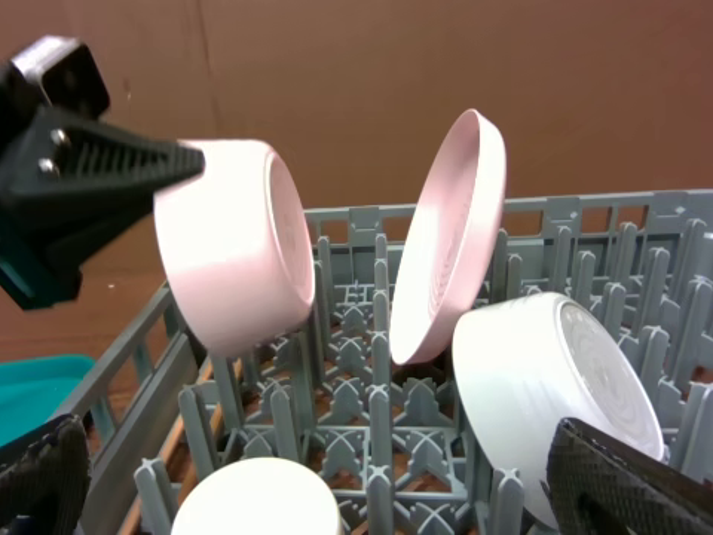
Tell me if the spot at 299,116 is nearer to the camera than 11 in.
No
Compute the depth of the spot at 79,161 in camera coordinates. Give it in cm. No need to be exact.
About 19 cm.
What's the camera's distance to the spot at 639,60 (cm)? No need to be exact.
That's 54 cm.
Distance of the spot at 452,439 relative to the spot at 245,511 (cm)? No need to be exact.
Somewhere around 19 cm.
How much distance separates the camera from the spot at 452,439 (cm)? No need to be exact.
About 32 cm.
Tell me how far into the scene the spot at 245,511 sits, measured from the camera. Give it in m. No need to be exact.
Its depth is about 0.16 m.
